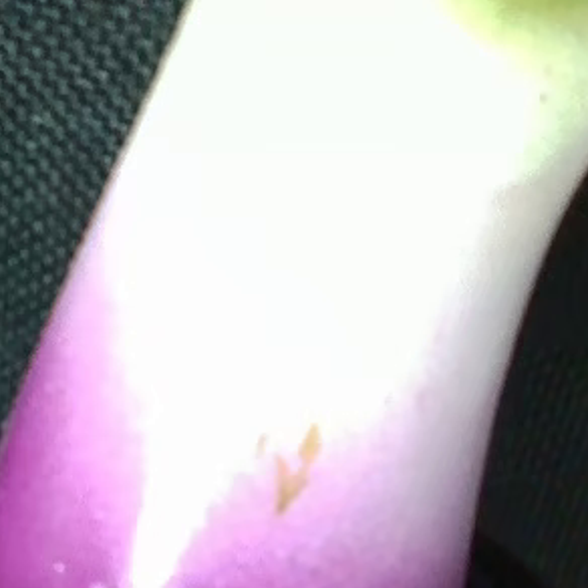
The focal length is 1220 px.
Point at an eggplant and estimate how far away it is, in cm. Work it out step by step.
Position in the image: (299, 337)
Edge pixels: (86, 239), (505, 361)
Apparent size = √((505 − 86)² + (361 − 239)²) = 436 px
Physical size ≈ 3.2 cm
Depth = focal length × physical size / apparent size = 1220 × 3.2 / 436 = 9.0 cm
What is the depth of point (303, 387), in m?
0.09
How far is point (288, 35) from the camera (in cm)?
8.5
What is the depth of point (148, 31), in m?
0.12
